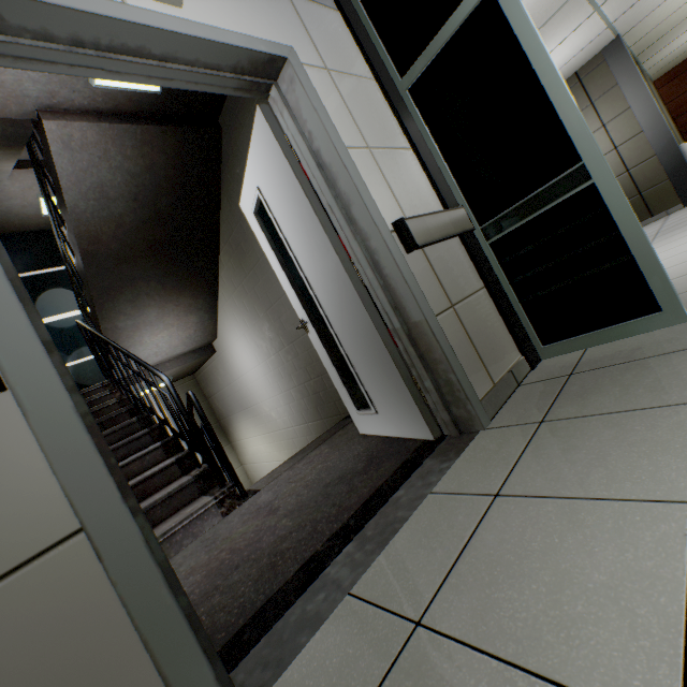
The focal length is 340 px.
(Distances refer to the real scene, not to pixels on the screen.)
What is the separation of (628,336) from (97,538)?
2463 millimetres

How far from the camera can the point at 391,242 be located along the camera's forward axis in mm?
1735

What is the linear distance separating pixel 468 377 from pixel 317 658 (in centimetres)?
133

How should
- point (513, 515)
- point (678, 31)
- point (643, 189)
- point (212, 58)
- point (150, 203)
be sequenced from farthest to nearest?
point (678, 31) → point (643, 189) → point (150, 203) → point (212, 58) → point (513, 515)

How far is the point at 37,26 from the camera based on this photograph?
113cm

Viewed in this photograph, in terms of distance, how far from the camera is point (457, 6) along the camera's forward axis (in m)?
1.92

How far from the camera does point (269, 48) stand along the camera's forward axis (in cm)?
165

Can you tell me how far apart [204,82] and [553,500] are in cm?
217

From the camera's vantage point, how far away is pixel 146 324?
174 inches

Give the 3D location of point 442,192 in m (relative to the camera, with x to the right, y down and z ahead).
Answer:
(0.64, -0.97, 2.20)

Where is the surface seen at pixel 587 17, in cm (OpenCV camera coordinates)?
(362, -483, 510)

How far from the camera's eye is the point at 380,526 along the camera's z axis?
1.35 m

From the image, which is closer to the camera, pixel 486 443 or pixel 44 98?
pixel 486 443

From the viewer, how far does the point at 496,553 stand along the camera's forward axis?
3.09ft

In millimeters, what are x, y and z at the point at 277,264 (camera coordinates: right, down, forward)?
(-508, -607, 2645)

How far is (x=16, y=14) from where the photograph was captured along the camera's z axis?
1.08 m

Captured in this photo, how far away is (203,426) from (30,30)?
2.39m

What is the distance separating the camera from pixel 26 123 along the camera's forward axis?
280 centimetres

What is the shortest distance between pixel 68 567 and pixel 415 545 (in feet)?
3.10

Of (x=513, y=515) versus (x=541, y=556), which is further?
(x=513, y=515)

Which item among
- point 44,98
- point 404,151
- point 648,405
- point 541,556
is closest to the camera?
point 541,556

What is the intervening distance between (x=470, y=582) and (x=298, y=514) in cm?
116

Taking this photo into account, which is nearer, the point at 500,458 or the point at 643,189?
the point at 500,458
